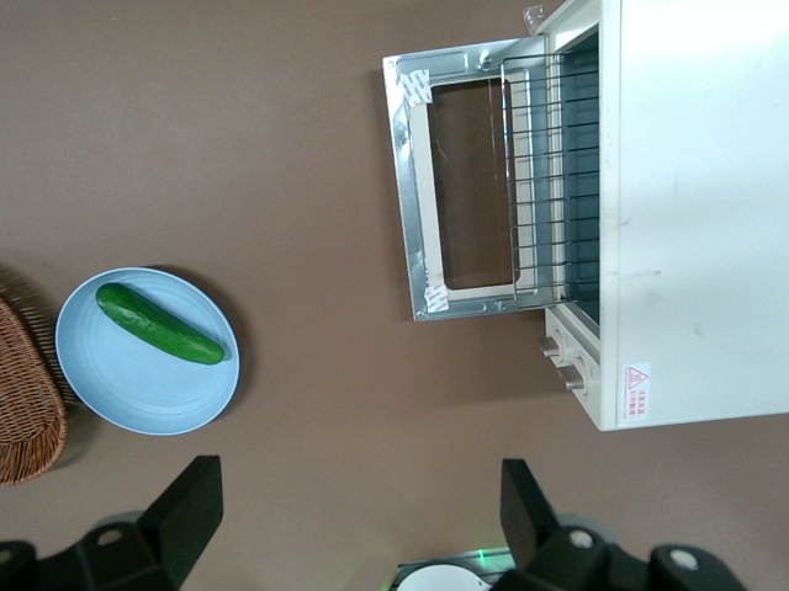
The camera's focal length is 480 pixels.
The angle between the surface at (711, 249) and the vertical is 89 degrees.
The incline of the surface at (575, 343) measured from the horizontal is 85 degrees.
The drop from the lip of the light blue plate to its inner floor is 0.020 meters.
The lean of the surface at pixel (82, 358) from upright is 62 degrees.
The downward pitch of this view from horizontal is 73 degrees.
